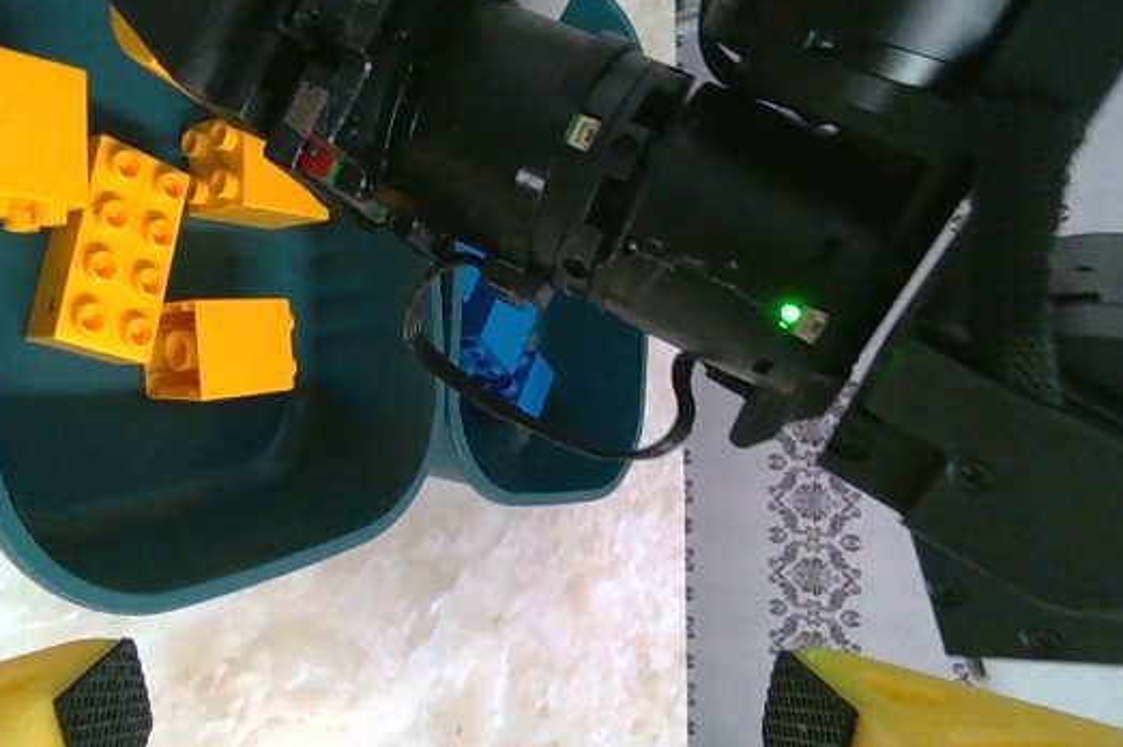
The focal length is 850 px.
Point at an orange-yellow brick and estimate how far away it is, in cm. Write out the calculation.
Pixel: (104, 284)
Endpoints: (86, 352), (136, 150)
Size in the image = sqrt((136 - 86)**2 + (352 - 150)**2) = 208 px
True size ~ 6.3 cm
Distance from the camera = focal length * true size / size in the image = 850 * 6.3 / 208 = 25.7 cm
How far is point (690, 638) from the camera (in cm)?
73.3
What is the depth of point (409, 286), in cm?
30.8
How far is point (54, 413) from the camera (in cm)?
25.9
